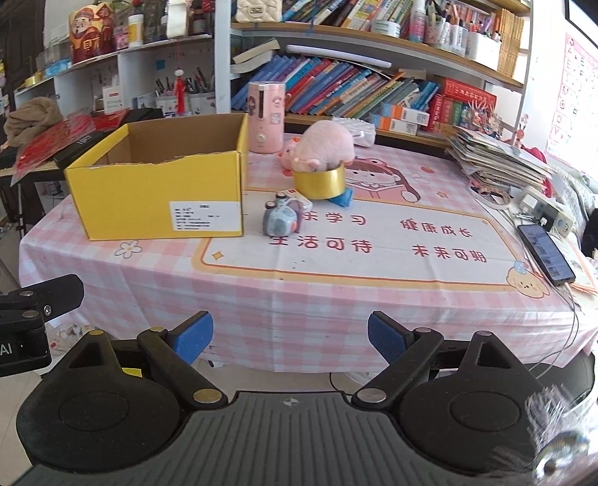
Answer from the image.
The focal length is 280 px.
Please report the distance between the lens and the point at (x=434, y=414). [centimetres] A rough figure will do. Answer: approx. 5 cm
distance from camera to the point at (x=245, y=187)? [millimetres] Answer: approx. 471 mm
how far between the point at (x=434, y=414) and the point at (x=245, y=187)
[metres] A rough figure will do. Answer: approx. 0.46 m
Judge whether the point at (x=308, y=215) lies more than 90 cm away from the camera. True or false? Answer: false
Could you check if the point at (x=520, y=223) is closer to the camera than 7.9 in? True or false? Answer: false
